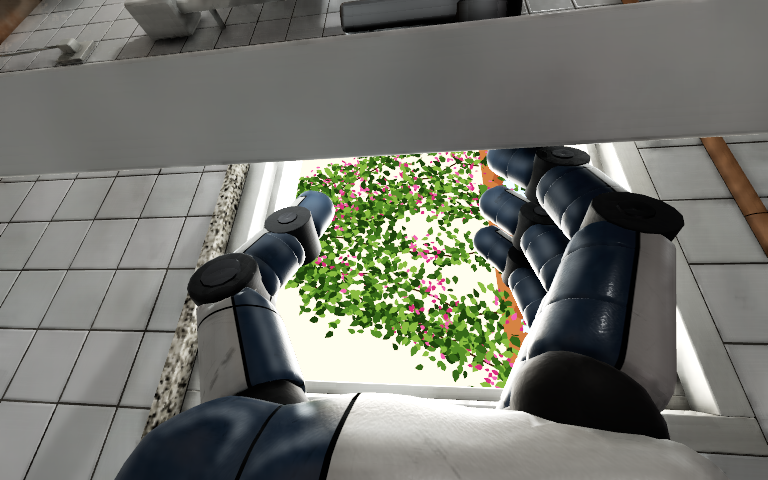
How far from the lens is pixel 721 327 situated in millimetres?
345

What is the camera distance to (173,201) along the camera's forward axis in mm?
533

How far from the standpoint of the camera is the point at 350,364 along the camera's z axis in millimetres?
1400

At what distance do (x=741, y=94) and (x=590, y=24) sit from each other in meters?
0.05

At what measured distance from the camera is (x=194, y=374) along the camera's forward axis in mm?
396

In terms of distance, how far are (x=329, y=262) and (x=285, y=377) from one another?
58.44 inches

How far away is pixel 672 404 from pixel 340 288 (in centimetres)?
129.2

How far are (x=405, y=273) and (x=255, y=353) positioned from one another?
1.40 m

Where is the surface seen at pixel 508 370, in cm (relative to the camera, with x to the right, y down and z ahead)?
(55.9, 58.6, 123.4)

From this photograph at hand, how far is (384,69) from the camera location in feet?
0.26

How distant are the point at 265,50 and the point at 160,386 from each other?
1.515ft

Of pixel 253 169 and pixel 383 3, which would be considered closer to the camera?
pixel 383 3

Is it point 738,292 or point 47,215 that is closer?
point 738,292

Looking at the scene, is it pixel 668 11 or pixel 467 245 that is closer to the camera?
pixel 668 11

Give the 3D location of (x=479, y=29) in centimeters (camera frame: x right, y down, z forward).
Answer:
(2.6, -5.6, 7.4)

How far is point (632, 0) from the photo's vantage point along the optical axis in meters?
0.60

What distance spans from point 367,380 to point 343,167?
1.25 m

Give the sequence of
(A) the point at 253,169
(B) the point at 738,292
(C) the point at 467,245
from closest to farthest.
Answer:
(B) the point at 738,292, (A) the point at 253,169, (C) the point at 467,245

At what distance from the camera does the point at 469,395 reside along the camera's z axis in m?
0.38

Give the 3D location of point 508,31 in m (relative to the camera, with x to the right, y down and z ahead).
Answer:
(0.033, -0.055, 0.073)

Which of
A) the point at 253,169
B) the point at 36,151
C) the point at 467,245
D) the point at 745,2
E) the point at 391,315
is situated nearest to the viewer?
the point at 745,2

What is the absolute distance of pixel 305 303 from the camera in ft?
4.88

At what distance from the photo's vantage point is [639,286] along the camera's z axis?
0.05 metres
